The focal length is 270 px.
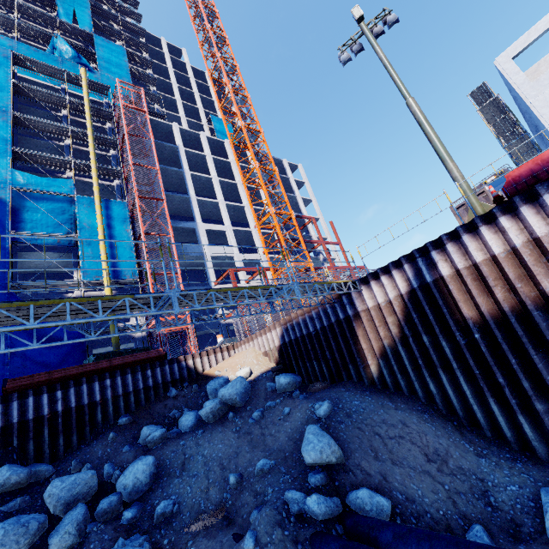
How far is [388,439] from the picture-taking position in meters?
8.59

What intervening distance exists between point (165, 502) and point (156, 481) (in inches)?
57.2

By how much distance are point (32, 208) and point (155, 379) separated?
57.7ft

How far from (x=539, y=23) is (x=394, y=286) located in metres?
20.0

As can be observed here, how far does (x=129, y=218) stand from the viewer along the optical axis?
25.5 m

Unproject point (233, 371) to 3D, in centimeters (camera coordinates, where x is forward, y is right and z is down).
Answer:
(1652, -245, 586)

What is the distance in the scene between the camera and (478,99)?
1074 inches

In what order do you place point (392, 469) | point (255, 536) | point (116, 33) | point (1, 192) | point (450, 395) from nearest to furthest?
point (255, 536) → point (392, 469) → point (450, 395) → point (1, 192) → point (116, 33)

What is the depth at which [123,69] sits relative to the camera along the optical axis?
128 feet

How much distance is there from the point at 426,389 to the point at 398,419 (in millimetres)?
1519

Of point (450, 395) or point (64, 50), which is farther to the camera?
point (64, 50)

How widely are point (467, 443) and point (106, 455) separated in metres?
13.8

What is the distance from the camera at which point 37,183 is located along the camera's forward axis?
2214 cm

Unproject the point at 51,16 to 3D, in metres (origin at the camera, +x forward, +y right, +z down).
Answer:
(35.91, -29.23, -33.72)

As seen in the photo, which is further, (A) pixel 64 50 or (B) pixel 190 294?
(A) pixel 64 50

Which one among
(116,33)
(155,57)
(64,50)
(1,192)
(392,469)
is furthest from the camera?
(155,57)

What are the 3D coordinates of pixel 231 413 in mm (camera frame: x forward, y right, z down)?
(11891, -1876, 6038)

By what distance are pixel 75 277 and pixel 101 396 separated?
36.5 ft

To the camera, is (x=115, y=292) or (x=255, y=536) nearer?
(x=255, y=536)

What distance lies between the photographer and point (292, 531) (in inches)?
249

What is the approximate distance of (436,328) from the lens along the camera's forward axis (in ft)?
30.1

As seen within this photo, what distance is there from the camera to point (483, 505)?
6.79 m

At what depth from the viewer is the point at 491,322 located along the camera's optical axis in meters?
8.05
